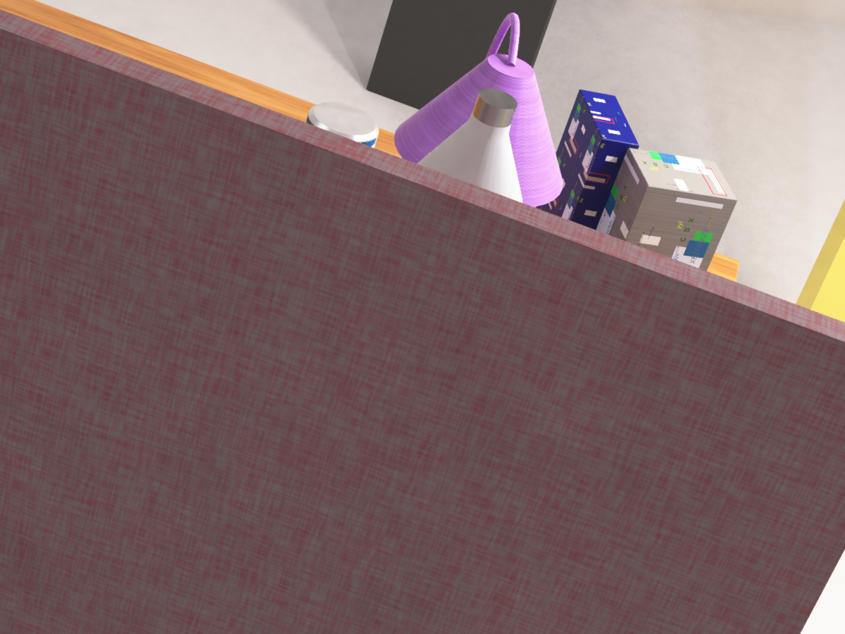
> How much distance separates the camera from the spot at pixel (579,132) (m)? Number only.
1.81
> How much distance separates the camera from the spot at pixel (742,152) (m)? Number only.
4.30
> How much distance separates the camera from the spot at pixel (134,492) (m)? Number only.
1.13
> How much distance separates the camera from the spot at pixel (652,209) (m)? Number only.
1.73
